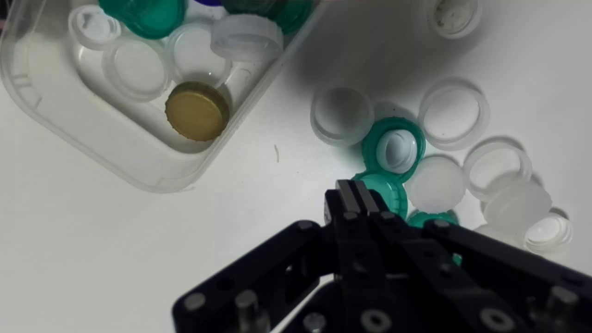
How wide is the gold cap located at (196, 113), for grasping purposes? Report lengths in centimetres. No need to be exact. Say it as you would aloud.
four centimetres

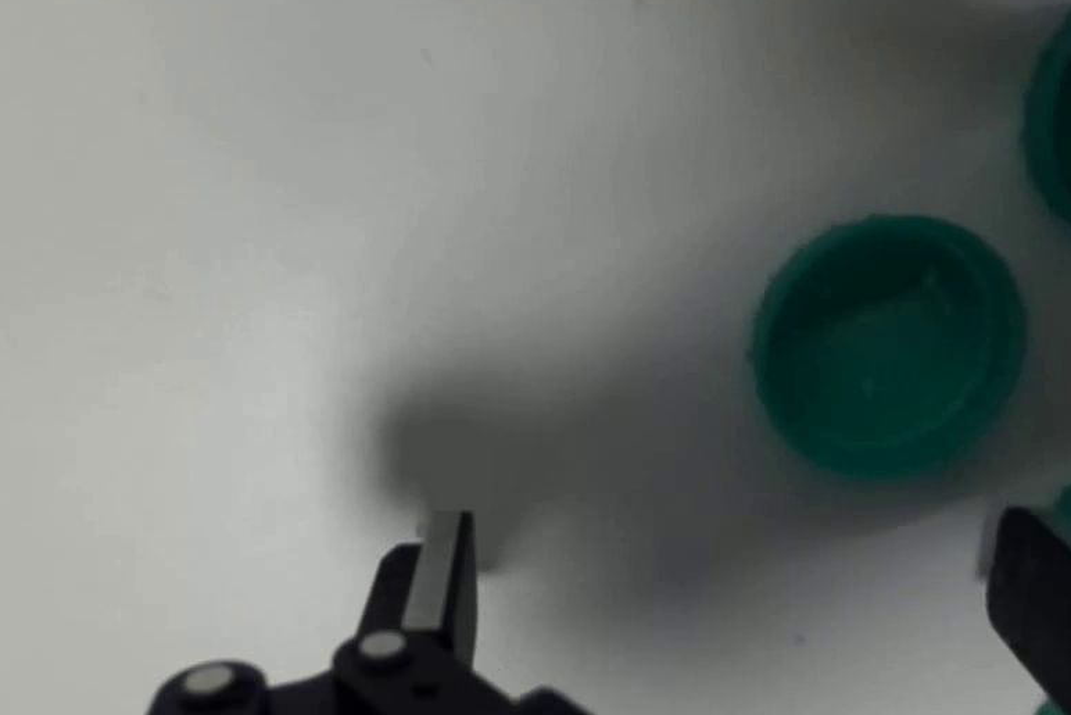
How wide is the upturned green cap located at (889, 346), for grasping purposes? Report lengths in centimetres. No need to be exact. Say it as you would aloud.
four centimetres

